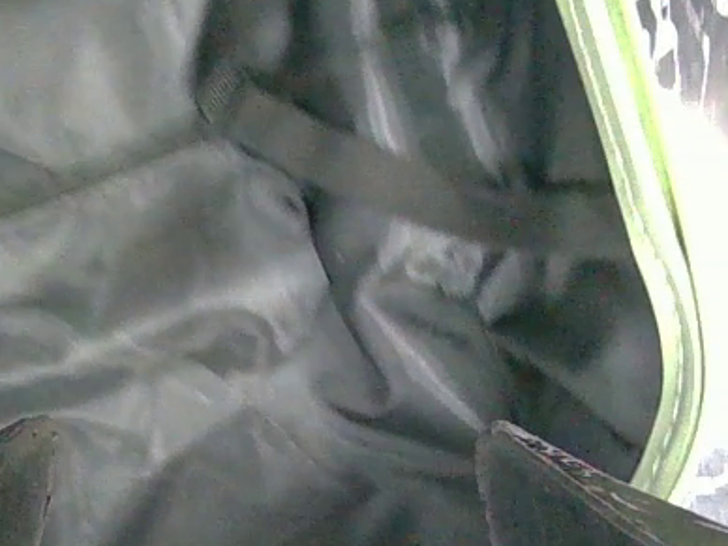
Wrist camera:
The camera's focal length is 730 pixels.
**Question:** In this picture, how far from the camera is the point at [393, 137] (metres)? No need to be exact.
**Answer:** Around 0.29 metres.

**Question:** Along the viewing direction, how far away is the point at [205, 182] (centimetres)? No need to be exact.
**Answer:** That's 31 centimetres.

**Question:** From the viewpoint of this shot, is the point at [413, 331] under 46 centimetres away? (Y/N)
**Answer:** Y

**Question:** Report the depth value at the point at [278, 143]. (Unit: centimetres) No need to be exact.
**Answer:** Approximately 30 centimetres.

